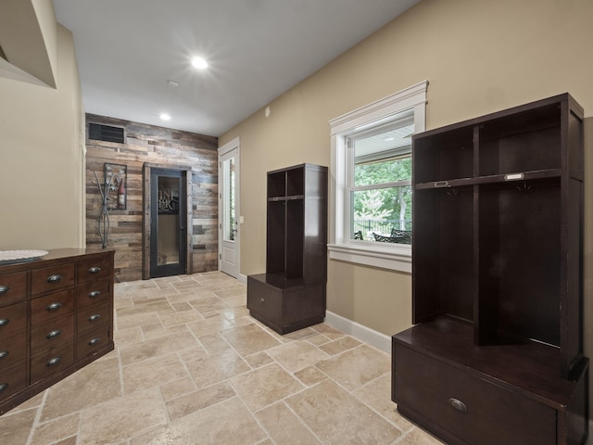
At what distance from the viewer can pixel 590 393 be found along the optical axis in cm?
148

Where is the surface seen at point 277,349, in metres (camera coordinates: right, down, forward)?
(-0.18, 1.18, 2.54)

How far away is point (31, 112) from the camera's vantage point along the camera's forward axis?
7.99ft

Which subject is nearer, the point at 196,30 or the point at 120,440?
the point at 120,440

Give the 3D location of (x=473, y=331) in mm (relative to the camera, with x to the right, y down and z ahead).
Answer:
(1139, 703, 1778)

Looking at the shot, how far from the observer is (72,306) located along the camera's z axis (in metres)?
2.18

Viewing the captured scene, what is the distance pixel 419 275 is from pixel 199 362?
1915mm

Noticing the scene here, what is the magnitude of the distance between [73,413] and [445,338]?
2.35m

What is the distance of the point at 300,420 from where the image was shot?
5.49 ft

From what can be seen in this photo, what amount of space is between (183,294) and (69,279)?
2273 millimetres

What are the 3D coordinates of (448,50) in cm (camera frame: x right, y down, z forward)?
(115, -130, 208)

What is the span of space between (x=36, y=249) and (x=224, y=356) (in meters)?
1.91

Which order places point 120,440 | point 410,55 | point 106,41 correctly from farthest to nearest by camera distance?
point 106,41, point 410,55, point 120,440

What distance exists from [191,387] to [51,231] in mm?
1958

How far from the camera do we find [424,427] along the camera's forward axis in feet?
5.23

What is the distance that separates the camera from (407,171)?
253 cm

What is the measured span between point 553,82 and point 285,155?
9.28ft

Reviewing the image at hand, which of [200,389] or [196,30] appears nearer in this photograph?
[200,389]

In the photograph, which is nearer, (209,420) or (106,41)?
(209,420)

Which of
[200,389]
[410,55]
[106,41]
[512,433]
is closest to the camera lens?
[512,433]

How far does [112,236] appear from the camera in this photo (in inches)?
197

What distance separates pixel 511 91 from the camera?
1761mm

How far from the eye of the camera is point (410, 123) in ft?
8.21
